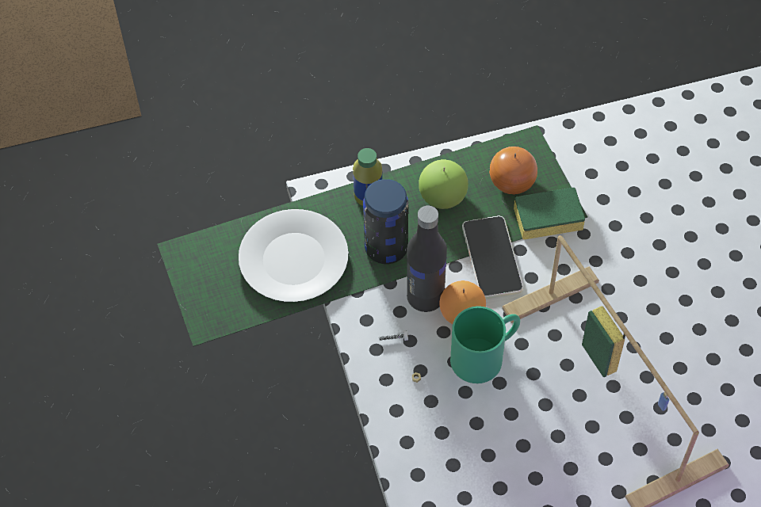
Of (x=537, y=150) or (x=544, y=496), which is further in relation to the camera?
(x=537, y=150)

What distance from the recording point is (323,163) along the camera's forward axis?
3.473 metres

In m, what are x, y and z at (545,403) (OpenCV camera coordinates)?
(0.250, 0.228, 2.214)

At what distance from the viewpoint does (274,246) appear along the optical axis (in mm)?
2366

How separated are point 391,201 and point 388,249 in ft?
0.330

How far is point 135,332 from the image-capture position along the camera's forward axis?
3.231m

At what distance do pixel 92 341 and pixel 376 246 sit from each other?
3.704 feet

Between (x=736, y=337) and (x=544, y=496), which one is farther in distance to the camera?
(x=736, y=337)

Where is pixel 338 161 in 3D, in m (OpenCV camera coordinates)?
(-0.101, -0.220, 3.477)

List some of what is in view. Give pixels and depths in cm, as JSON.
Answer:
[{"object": "sponge", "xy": [548, 213], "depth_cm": 236.0}, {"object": "plate", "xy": [293, 255], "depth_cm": 235.6}]

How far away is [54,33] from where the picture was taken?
10.627 feet

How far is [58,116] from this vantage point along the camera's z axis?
346.7cm

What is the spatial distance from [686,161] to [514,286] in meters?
0.393

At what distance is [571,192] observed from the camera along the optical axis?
238.3cm

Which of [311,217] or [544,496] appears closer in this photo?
[544,496]

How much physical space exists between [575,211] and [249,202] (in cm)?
122.5

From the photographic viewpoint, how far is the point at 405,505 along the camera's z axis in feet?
6.981

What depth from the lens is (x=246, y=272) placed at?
91.61 inches
